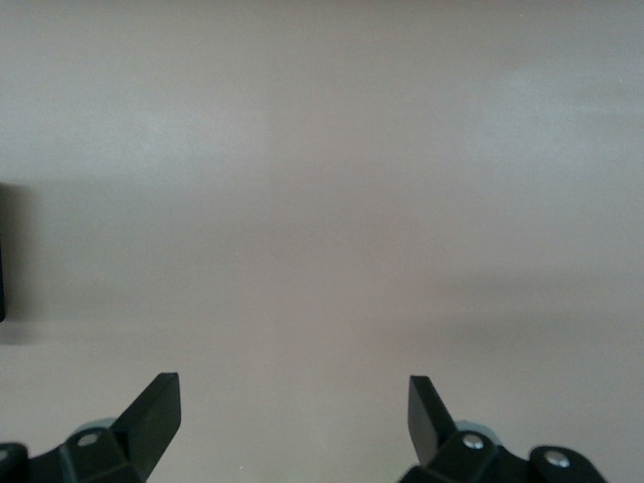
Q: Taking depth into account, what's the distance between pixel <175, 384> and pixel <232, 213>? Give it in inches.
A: Approximately 17.9 in.
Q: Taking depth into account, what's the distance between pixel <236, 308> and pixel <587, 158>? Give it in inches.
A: Approximately 22.6 in.
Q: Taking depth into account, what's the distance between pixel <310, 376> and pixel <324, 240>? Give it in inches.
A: Approximately 8.7 in.
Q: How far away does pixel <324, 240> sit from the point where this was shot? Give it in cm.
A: Pixel <324, 240> sits about 59.2 cm away.
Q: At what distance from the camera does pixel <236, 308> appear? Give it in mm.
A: Roughly 608 mm.
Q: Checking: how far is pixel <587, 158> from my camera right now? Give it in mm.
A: 571 mm from the camera.
